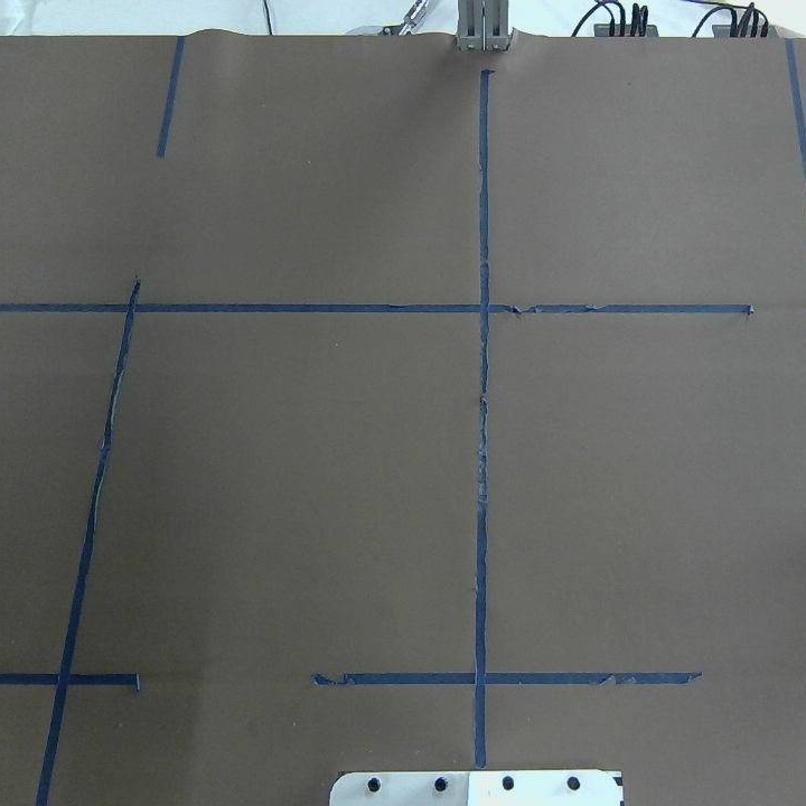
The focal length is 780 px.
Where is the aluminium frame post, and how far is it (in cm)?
(483, 25), 99.0 cm
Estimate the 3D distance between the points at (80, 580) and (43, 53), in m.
0.71
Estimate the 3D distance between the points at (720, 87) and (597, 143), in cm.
19.1
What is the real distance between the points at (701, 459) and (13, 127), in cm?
93.8
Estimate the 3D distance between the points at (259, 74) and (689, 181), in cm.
57.5
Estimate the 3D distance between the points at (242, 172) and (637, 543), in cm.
65.1
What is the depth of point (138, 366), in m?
0.86
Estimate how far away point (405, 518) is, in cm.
81.2
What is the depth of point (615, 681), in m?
0.76
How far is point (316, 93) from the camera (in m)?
1.01
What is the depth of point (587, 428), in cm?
84.9
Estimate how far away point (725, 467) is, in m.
0.83
